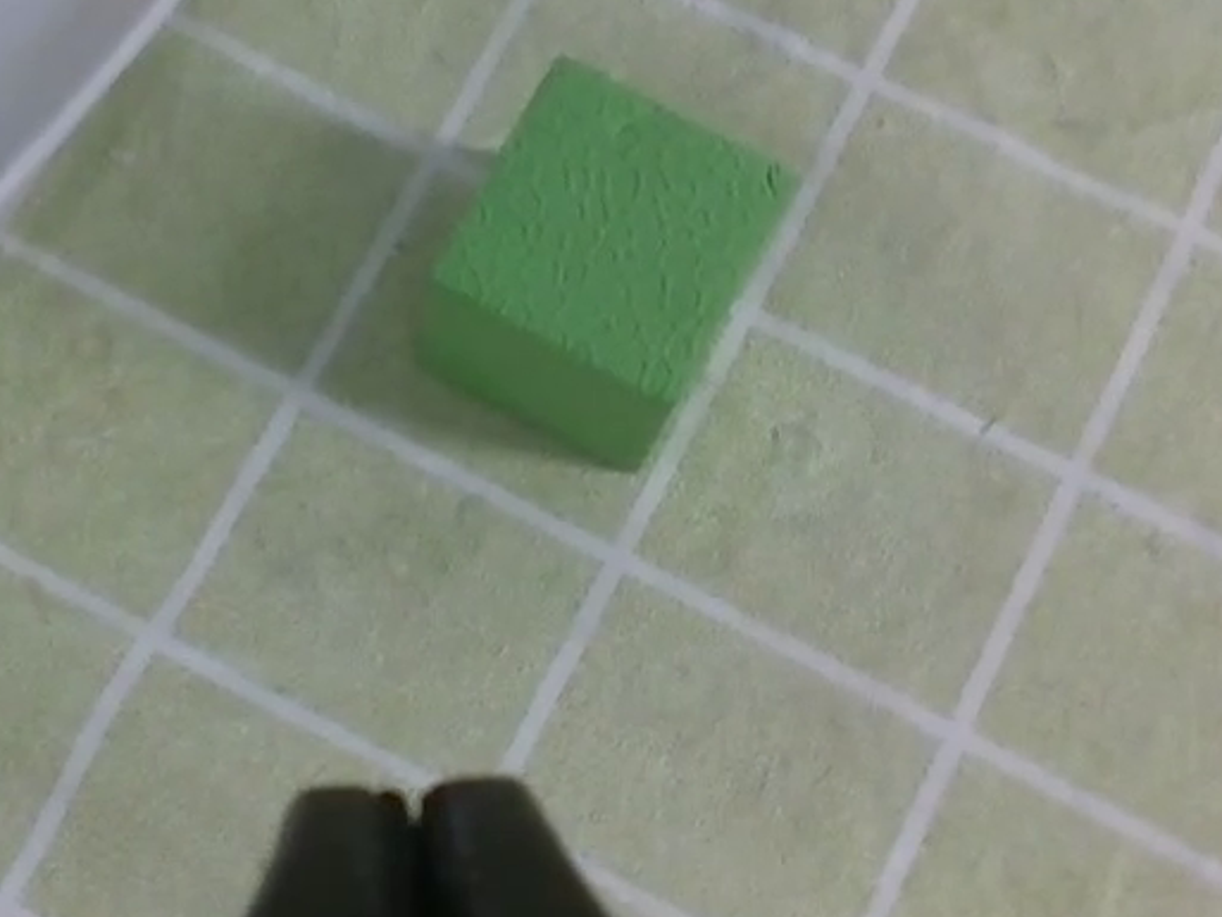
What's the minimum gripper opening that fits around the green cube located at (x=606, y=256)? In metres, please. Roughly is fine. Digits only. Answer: 0.03
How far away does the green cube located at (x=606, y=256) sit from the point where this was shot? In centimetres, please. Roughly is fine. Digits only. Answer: 26
